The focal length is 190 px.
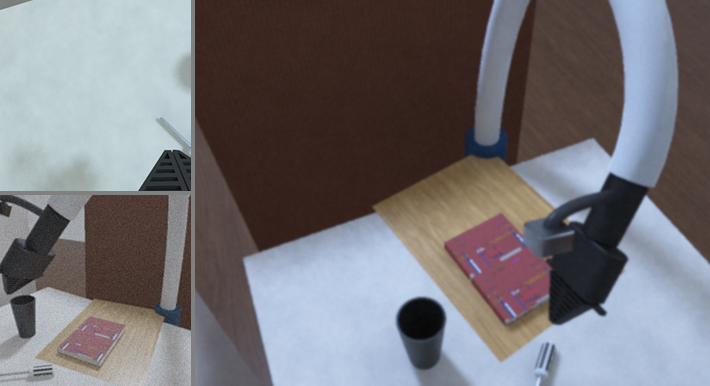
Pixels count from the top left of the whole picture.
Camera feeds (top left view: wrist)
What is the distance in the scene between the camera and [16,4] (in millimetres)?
724

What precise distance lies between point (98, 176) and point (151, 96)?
18.7 cm

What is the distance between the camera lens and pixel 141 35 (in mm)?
377

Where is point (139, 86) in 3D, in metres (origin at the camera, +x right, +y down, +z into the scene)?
(0.084, -0.017, 0.365)

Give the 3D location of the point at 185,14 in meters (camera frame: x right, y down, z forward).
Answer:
(0.168, -0.151, 0.343)

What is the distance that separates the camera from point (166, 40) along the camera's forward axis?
353 millimetres

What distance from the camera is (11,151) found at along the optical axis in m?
0.489

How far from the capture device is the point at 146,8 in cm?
38.0

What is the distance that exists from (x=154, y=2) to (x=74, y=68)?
0.216 metres

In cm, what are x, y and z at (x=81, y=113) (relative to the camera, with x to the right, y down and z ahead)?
(-2.9, 3.8, 41.6)

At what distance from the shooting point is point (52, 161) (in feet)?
1.419

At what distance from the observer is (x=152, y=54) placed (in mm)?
362

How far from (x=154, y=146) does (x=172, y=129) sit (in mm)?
48

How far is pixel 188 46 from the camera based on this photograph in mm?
333

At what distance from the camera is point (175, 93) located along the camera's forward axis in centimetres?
33.2
